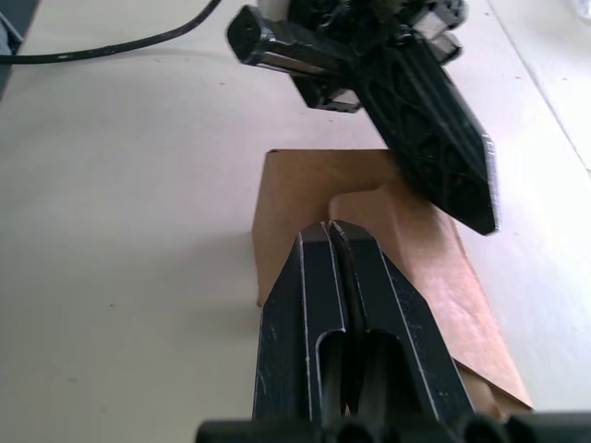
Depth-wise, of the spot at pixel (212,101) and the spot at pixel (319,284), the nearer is the spot at pixel (319,284).
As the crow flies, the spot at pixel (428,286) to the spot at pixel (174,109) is 16.6 cm.
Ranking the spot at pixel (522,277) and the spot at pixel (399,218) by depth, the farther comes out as the spot at pixel (522,277).
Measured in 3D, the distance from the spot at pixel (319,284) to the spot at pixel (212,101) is 17.2 cm.
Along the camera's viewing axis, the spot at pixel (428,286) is 10.5 cm out.
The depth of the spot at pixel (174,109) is 20.2 cm.
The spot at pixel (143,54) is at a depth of 21.6 cm.
